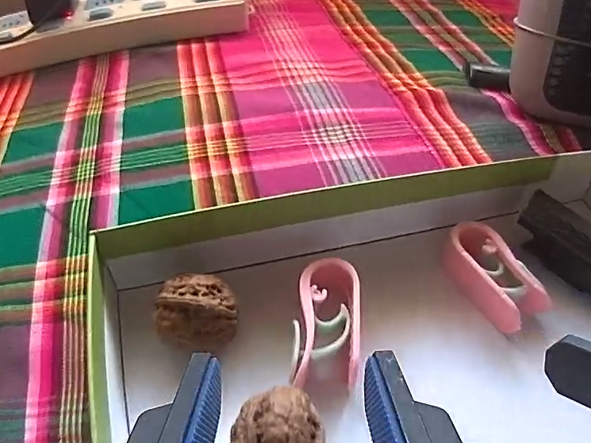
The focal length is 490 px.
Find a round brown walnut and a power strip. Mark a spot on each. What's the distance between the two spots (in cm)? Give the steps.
Round brown walnut: pixel (274, 437), depth ≈ 12.6 cm
Power strip: pixel (209, 5), depth ≈ 32.5 cm
Offset in the image plane ≈ 23.3 cm
Depth offset = 32.5 - 12.6 = 19.9 cm
Distance = sqrt(offset in the image plane^2 + depth offset^2) = sqrt(23.3^2 + 19.9^2) = 30.6 cm
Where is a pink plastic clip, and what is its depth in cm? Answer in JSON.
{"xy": [481, 262], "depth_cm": 18.9}
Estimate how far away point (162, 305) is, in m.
0.159
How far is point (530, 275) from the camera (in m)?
0.177
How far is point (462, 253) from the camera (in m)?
0.181
